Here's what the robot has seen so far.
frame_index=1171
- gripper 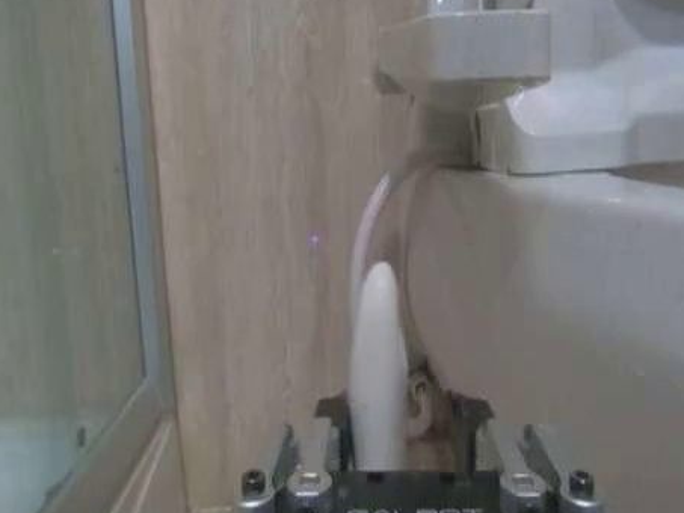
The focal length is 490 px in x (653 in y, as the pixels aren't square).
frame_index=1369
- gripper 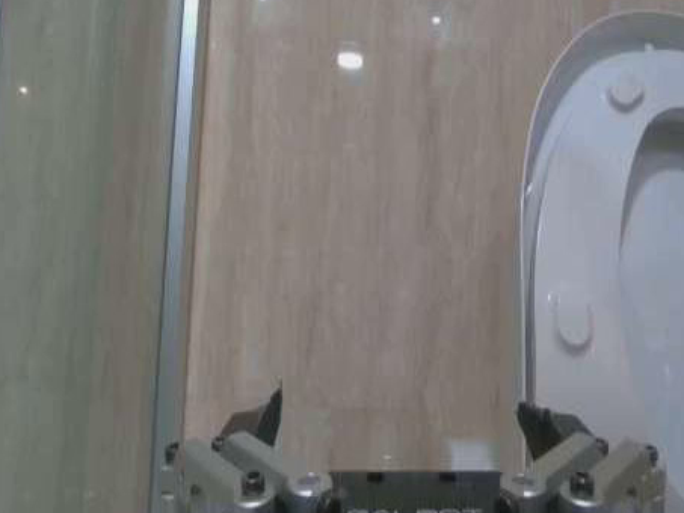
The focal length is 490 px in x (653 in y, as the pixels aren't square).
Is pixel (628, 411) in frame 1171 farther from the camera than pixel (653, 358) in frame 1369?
No
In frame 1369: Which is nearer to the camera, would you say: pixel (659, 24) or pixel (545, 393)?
pixel (545, 393)
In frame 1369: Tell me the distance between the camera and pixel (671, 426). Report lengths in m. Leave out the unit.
0.449
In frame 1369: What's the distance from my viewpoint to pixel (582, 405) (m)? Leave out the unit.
0.383
